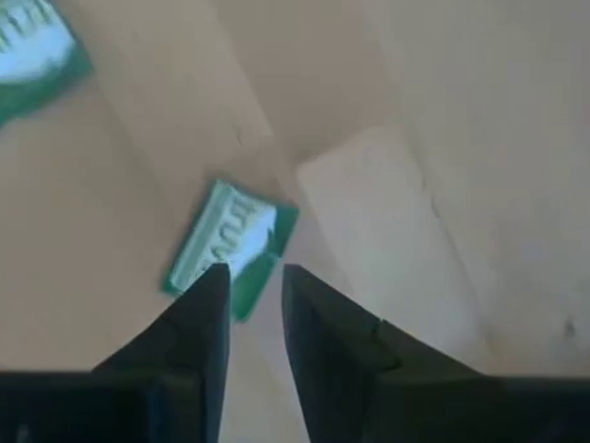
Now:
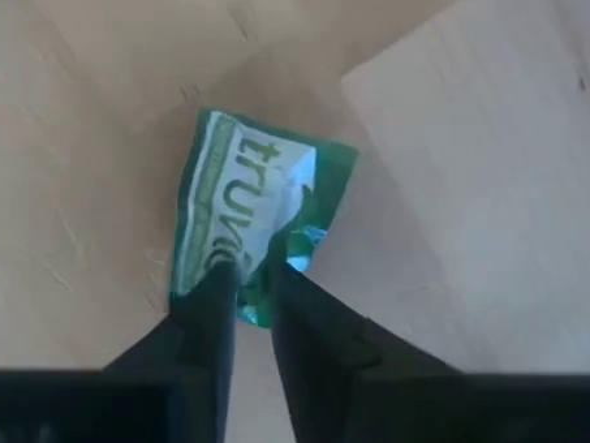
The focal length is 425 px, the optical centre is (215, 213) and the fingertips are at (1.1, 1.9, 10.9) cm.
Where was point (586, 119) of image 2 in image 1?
[426, 203]
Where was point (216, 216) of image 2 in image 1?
[208, 246]
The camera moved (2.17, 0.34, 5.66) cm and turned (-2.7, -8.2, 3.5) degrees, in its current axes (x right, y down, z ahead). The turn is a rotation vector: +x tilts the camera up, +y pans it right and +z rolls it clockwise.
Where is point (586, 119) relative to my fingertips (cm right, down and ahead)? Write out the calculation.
In image 1: (426, 203)
Lens distortion: small
Without the rotation = (426, 203) rotated by (2.7, 8.2, -3.5) degrees = (507, 165)
Shift in x = 507 − 586 = -79 px
Pixels from centre = 507 − 215 = 292 px
Depth = (focal length × move right − pixels from centre × move ahead) / shift = (425 × 2.17 − 292 × 5.66) / (-79) = (922.25 − 1652.72) / (-79) = -730.47 / (-79) = 9.2 cm
Right of the camera ≈ 8.2 cm
Down from the camera ≈ -2.1 cm
Offset = (right, down, depth) − fingertips = (8.2, -2.1, 9.2) − (1.1, 1.9, 10.9) = (7.1, -4.0, -1.7) cm
Would the fingertips close on that exact spot? no
